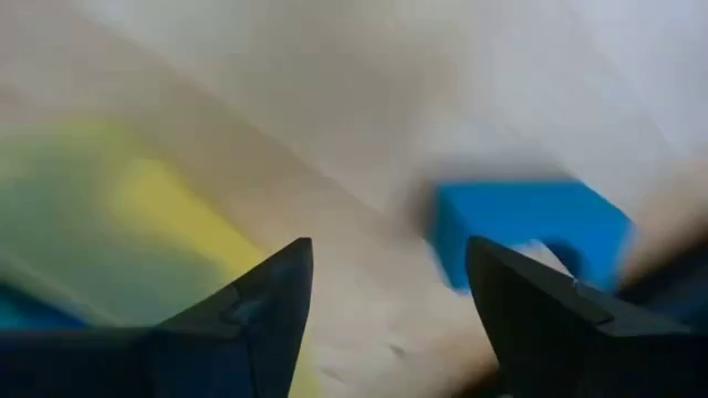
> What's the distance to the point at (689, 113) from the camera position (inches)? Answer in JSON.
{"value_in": 5.3}
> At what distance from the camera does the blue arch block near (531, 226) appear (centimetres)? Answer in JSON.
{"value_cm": 12.8}
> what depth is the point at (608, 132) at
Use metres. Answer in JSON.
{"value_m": 0.136}
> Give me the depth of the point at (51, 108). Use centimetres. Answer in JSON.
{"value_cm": 11.3}
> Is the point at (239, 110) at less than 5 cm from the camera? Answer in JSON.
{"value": false}
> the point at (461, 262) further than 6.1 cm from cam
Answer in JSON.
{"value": true}
